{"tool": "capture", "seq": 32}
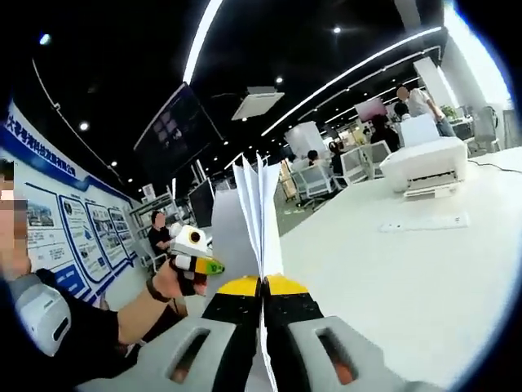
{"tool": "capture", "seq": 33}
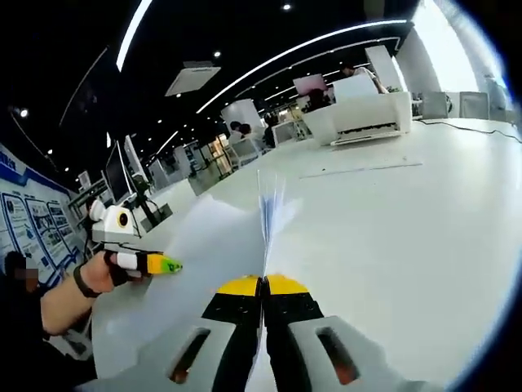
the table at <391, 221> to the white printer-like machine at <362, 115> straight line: 505 millimeters
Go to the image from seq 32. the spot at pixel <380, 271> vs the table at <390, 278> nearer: the table at <390, 278>
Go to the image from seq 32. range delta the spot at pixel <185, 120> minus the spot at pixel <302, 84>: -2738 millimeters
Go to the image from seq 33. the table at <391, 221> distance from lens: 156 millimeters
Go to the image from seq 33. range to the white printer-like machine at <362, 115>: 482 millimeters
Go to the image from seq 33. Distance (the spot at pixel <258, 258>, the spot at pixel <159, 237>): 358 millimeters
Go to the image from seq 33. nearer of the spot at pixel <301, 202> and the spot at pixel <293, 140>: the spot at pixel <301, 202>
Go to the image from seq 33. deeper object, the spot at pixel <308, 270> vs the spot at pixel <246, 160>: the spot at pixel <246, 160>
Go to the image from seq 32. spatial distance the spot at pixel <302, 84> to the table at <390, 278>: 4383 millimeters
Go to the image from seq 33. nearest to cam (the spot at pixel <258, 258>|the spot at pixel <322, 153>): the spot at pixel <258, 258>
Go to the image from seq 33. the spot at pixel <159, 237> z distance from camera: 418 millimeters
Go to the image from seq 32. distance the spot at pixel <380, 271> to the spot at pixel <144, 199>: 6122 millimeters
